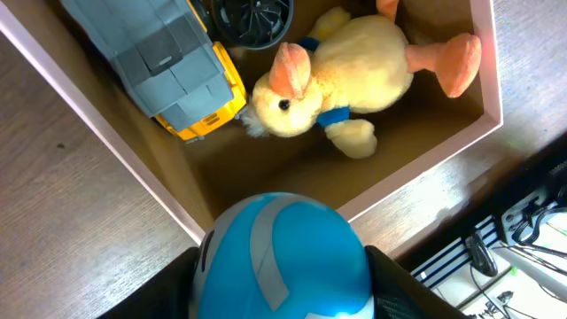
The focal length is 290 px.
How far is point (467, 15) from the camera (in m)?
0.147
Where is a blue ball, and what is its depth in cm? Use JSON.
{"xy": [282, 269], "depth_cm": 7.2}
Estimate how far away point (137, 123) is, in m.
0.157
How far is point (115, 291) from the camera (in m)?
0.260
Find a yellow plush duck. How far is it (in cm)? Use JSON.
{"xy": [355, 74], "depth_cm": 17.5}
